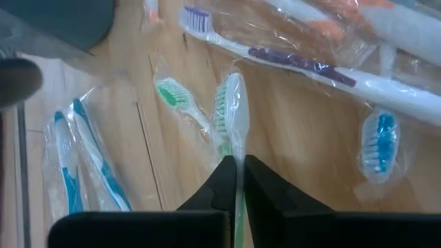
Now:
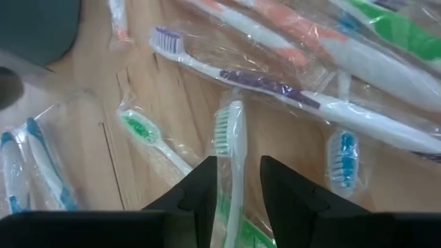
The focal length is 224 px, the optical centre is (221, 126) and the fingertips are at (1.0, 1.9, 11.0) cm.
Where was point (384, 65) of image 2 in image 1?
[437, 33]
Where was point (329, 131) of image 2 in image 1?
[366, 112]
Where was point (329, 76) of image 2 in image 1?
[369, 49]
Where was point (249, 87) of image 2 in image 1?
[278, 65]
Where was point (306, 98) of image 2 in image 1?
[341, 75]
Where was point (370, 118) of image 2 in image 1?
[416, 97]
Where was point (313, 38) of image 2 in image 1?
[352, 7]
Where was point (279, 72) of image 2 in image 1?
[312, 48]
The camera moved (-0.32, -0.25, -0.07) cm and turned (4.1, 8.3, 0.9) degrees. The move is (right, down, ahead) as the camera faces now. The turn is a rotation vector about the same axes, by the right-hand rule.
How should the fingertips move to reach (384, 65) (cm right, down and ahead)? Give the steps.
Same point in image 1: (437, 33)
Lens distortion: small
Corrected for the turn = (437, 33) rotated by (-4.1, -8.3, -0.9) degrees = (376, 58)
Parallax in x = 376 - 384 = -8 px, too small to triangulate
Depth by eye: about 10.2 cm
Right of the camera = (x - centre x) * depth / focal length = (384 - 221) * 10.2 / 224 = 7.4 cm
Down from the camera = (y - centre y) * depth / focal length = (65 - 126) * 10.2 / 224 = -2.8 cm
From the fingertips = (right, down, depth) - fingertips = (7.4, -2.8, 10.2) - (1.0, 1.9, 11.0) = (6.4, -4.7, -0.8) cm
Would closing now pinch that exact spot? no
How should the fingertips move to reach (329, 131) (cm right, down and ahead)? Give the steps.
Same point in image 1: (366, 112)
Lens distortion: small
Corrected for the turn = (366, 112) rotated by (-4.1, -8.3, -0.9) degrees = (323, 127)
Parallax in x = 323 - 329 = -6 px, too small to triangulate
Depth by eye: about 11.0 cm
Right of the camera = (x - centre x) * depth / focal length = (329 - 221) * 11.0 / 224 = 5.3 cm
Down from the camera = (y - centre y) * depth / focal length = (131 - 126) * 11.0 / 224 = 0.2 cm
From the fingertips = (right, down, depth) - fingertips = (5.3, 0.2, 11.0) - (1.0, 1.9, 11.0) = (4.3, -1.7, 0.0) cm
Would closing now pinch that exact spot? maybe
